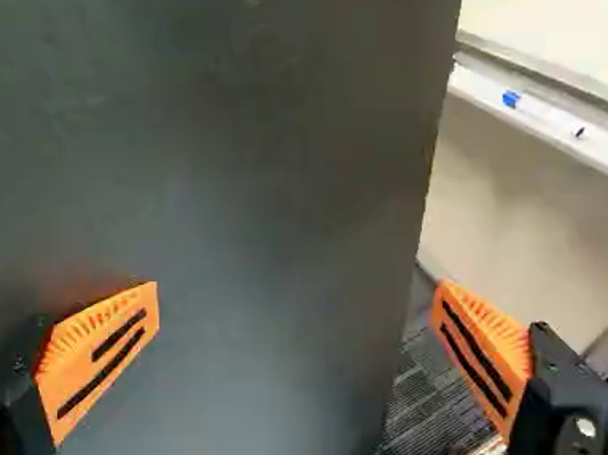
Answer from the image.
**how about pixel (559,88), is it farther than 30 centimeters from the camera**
yes

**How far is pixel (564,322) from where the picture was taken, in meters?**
It's roughly 0.857 meters from the lens.

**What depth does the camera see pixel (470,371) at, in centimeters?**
Pixel (470,371) sits about 15.7 centimeters away.

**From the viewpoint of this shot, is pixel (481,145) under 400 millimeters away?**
no

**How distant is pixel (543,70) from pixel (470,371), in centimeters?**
They're about 55.1 centimeters apart.

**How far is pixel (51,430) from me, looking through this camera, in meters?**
Estimated at 0.115 meters.

